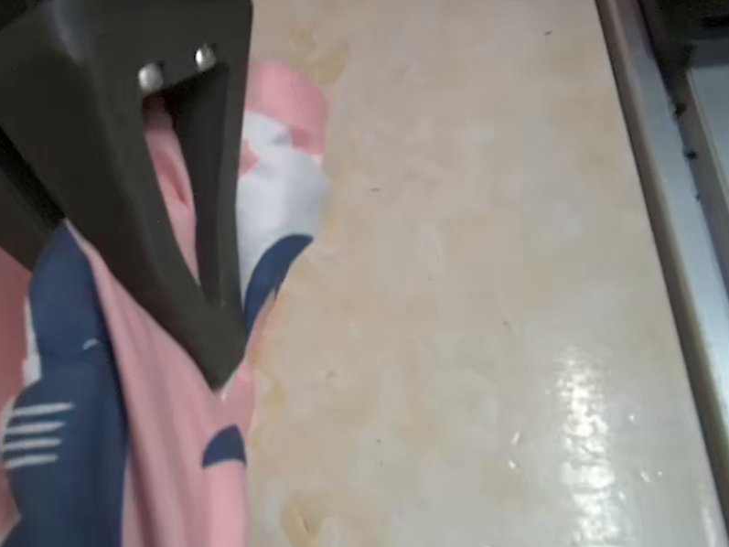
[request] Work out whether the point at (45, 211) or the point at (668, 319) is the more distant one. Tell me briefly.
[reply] It's the point at (668, 319).
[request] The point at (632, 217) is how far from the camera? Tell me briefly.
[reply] Around 25.4 centimetres.
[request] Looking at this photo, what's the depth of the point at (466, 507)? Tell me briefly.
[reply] 19.7 centimetres from the camera.
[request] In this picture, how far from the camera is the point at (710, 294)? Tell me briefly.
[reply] That's 23.8 centimetres.
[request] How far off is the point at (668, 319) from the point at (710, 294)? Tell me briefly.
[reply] It comes to 1.5 centimetres.
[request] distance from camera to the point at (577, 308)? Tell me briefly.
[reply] It's 23.4 centimetres away.
